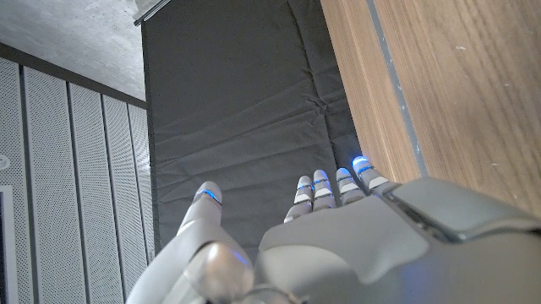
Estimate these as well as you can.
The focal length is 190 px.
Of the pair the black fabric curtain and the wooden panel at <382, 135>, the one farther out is the black fabric curtain.
